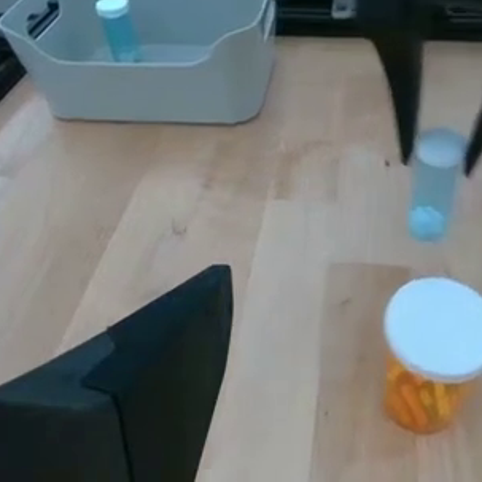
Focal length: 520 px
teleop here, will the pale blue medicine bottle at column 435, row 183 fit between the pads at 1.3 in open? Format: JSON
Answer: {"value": true}
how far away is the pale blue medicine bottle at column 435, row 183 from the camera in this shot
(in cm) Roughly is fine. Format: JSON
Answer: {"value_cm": 26}
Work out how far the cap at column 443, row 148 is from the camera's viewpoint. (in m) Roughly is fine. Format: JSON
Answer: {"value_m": 0.25}
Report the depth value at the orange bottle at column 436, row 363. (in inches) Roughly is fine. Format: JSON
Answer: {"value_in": 8}
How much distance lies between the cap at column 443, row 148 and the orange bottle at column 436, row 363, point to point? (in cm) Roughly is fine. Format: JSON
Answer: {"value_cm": 11}
